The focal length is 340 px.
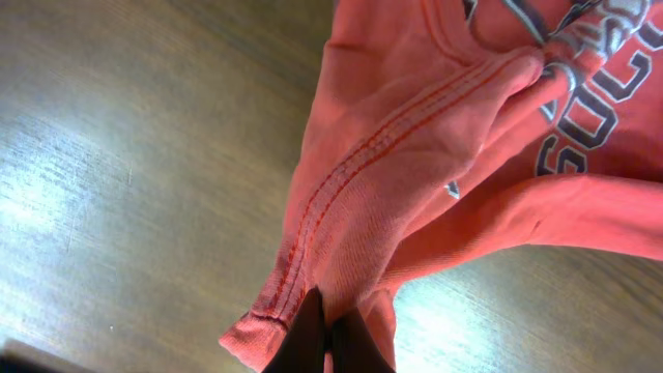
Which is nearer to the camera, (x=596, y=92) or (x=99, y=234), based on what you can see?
(x=596, y=92)

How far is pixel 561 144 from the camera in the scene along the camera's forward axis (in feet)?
0.746

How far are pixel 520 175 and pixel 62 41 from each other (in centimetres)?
31.1

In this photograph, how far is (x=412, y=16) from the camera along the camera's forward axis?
20.1 cm

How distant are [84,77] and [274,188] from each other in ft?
0.463

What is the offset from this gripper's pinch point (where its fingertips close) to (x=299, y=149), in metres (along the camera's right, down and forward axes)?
(-0.021, -0.059, 0.135)

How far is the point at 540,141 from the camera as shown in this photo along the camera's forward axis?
22.5cm

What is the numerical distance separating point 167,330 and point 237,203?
132mm

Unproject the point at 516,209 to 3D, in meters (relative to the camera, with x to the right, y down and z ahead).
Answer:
(0.122, 0.015, 0.223)

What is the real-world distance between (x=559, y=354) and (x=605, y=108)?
209 millimetres

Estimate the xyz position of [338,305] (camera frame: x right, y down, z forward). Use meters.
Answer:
(0.001, 0.028, 0.080)

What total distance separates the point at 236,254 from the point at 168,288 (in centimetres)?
6.5

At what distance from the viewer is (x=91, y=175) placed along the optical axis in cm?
23.6

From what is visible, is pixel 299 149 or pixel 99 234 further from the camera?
pixel 99 234

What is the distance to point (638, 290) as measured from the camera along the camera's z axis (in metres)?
0.266

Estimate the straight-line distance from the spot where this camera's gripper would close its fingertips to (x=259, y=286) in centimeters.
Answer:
18.4

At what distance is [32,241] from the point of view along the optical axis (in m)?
0.252

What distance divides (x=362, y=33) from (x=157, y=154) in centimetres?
15.8

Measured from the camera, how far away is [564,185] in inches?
8.64

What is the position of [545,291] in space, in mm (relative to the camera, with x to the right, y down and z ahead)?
(170, 83, 266)

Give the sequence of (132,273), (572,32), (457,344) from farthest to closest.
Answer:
1. (457,344)
2. (132,273)
3. (572,32)

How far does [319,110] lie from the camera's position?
21.2 centimetres

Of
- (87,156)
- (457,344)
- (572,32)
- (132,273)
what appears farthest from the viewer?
(457,344)

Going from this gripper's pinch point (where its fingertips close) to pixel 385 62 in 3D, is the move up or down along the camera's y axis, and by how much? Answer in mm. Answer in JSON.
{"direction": "up", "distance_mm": 110}

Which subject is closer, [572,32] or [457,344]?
[572,32]

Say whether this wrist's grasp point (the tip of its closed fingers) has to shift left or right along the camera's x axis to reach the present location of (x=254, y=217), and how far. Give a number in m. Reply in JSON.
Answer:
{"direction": "left", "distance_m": 0.056}

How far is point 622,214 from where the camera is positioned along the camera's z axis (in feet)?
0.751
